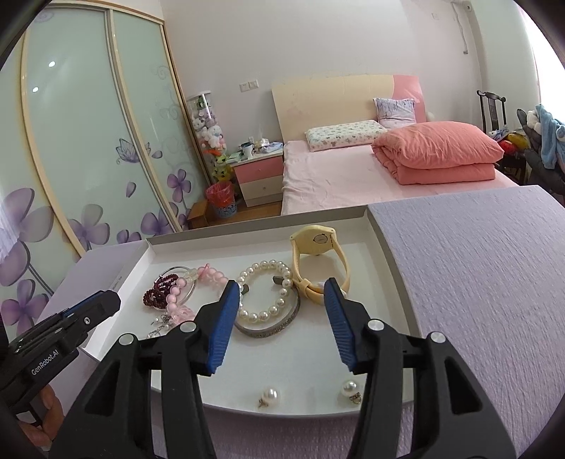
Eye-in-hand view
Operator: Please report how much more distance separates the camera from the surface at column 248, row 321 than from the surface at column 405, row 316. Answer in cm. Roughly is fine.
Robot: 4 cm
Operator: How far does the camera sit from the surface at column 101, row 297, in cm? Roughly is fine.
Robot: 12 cm
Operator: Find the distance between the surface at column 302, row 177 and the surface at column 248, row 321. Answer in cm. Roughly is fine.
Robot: 113 cm
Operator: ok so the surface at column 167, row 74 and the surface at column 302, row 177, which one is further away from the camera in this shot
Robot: the surface at column 167, row 74
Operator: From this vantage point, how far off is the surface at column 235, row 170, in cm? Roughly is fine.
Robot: 184 cm
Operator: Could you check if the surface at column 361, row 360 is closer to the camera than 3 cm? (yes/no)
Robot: no
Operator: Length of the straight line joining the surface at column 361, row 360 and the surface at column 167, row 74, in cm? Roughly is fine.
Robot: 237 cm
